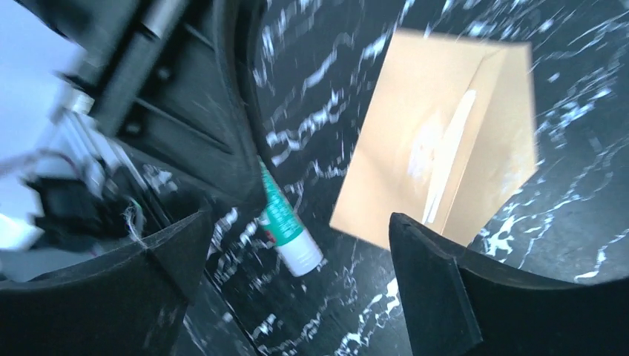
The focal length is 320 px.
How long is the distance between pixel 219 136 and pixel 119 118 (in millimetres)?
44

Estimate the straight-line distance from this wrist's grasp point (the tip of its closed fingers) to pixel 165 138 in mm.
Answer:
77

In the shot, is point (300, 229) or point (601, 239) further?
point (601, 239)

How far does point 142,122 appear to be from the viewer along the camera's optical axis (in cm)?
15.4

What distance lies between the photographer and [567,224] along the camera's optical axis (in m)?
0.265

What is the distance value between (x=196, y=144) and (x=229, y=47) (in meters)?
0.049

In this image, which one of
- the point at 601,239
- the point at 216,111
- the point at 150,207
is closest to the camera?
the point at 216,111

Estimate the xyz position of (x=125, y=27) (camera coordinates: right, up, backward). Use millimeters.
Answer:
(-79, 64, -132)

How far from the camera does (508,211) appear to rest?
0.285m

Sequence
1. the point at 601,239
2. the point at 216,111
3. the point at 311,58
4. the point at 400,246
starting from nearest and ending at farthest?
the point at 400,246 → the point at 216,111 → the point at 601,239 → the point at 311,58

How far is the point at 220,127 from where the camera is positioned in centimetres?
15.7

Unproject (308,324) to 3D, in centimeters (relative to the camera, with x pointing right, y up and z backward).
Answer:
(-0.7, -15.8, -35.4)

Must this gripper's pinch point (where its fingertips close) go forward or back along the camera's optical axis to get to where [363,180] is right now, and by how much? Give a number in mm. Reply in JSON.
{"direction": "forward", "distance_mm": 192}

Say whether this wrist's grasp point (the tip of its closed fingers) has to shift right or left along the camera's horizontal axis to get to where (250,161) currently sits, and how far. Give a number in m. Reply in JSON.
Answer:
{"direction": "left", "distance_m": 0.025}

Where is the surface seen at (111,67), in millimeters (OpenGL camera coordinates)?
(-88, 49, -138)

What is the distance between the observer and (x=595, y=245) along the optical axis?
25.7cm

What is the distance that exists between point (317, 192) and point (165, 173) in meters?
0.250

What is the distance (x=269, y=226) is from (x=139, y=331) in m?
0.091

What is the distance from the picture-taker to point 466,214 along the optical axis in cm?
28.6

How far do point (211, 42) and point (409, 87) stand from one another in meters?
0.237

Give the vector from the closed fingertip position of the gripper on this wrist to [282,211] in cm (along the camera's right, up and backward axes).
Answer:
(-0.9, 0.1, -2.3)

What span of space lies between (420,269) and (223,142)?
107mm

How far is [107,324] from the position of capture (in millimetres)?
73

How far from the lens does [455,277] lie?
0.265ft

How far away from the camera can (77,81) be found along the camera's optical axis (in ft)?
0.442

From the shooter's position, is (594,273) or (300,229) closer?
(300,229)
